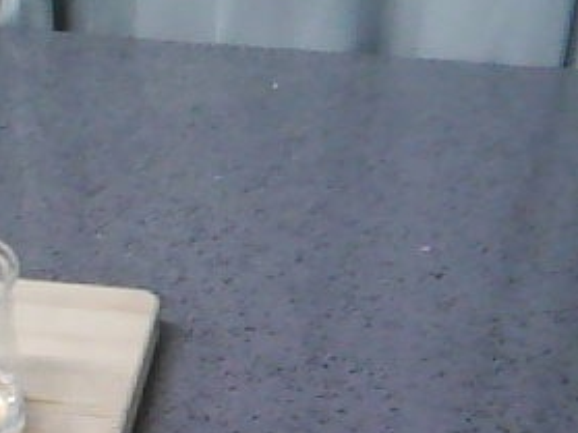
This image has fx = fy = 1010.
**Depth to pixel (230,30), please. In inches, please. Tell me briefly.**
Roughly 27.0 inches.

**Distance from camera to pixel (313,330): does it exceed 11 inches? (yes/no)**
Yes.

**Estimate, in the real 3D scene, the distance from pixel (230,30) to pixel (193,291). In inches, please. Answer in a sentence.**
I'd say 11.7 inches.

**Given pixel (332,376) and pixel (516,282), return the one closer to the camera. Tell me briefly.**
Pixel (332,376).

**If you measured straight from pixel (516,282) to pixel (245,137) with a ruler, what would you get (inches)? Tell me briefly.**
Roughly 7.2 inches.

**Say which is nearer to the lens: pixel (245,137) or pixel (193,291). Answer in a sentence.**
Pixel (193,291) is closer to the camera.

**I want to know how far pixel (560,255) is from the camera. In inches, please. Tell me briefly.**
About 18.8 inches.

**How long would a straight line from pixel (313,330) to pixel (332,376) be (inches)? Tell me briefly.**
1.2 inches

